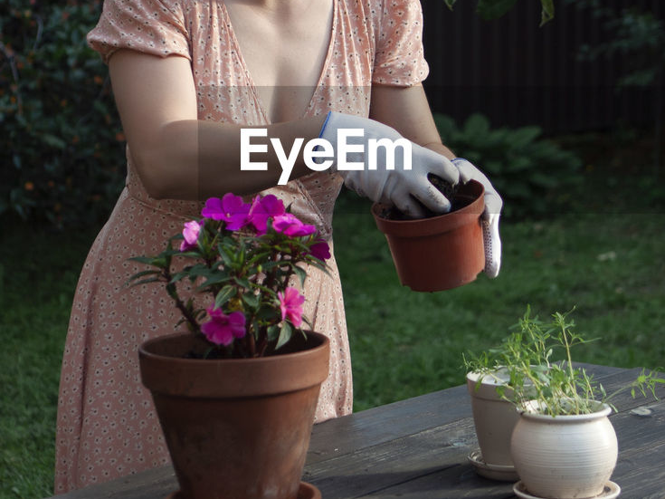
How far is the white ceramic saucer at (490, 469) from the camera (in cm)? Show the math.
Edges: (468, 459), (518, 478)
True size ≈ 6.8 cm
Size in pixels = √((518 - 468)² + (478 - 459)²) = 53 px
Focal length ≈ 1250 px
Depth = focal length × true size / size in pixels = 1250 × 6.8 / 53 = 160.4 cm
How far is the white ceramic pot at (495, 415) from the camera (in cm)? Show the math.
Edges: (488, 375), (504, 469)
True size ≈ 12.4 cm
Size in pixels = √((504 - 488)² + (469 - 375)²) = 95 px
Depth = focal length × true size / size in pixels = 1250 × 12.4 / 95 = 163.2 cm
